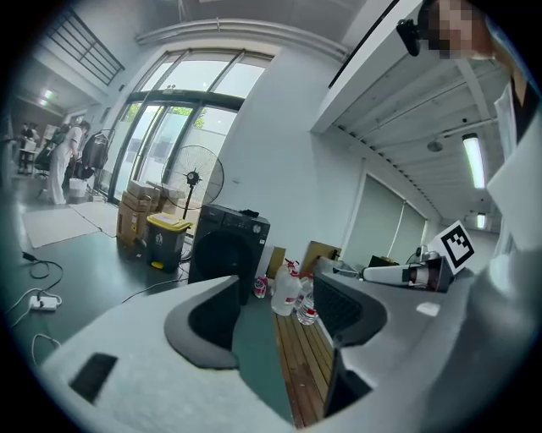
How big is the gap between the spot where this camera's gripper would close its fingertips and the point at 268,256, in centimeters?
164.0

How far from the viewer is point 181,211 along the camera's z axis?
1.906m

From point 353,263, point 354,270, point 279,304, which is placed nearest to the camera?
point 279,304

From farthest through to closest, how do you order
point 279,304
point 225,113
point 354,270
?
point 225,113 → point 354,270 → point 279,304

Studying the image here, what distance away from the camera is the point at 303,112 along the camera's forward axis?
1783mm

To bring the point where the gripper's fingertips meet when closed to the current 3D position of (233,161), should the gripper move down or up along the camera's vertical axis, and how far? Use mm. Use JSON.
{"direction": "up", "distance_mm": 826}

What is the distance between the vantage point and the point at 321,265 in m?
1.788

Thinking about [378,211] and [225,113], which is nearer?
[225,113]

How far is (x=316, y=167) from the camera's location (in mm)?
1884

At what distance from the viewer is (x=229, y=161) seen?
172.3 centimetres

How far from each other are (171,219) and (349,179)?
102.88 inches

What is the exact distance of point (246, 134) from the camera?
172.0cm

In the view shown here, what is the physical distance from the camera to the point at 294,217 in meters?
1.893

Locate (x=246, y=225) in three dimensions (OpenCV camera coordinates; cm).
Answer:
(-22.3, 8.4, 102.7)

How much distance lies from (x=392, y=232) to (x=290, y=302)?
117.30 inches

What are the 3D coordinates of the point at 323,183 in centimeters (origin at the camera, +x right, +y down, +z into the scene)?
(77.1, -49.3, 191.7)

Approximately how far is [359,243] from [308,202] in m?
1.448

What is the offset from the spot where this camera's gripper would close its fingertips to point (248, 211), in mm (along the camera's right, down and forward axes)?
(-281, -88, 1237)

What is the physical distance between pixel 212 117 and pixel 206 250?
8.067 feet

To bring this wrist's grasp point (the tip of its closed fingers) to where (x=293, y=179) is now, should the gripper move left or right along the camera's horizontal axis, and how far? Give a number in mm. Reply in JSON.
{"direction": "right", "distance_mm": 278}

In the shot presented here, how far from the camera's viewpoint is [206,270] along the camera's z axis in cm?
99.2

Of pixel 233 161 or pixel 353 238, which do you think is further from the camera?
pixel 353 238

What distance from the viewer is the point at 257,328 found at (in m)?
0.873

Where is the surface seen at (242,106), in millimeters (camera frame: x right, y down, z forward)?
(-511, -1771, 1671)

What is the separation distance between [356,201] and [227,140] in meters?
2.327

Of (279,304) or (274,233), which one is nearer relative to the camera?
(279,304)

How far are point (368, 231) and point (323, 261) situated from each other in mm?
1361
